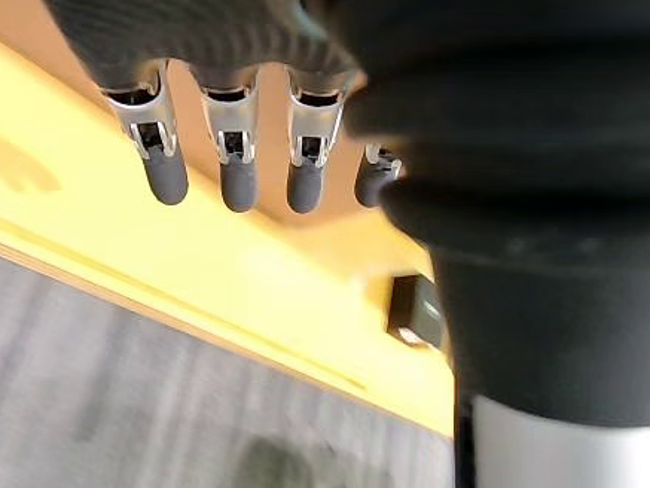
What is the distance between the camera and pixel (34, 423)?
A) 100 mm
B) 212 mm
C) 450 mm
C
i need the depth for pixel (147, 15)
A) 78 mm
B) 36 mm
A
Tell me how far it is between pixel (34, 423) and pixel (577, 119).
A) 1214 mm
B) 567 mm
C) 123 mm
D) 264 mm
B
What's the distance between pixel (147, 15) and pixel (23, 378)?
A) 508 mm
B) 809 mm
A
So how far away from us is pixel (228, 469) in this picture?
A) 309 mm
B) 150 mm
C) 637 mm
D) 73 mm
C
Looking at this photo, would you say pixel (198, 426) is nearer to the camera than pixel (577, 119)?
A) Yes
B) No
B
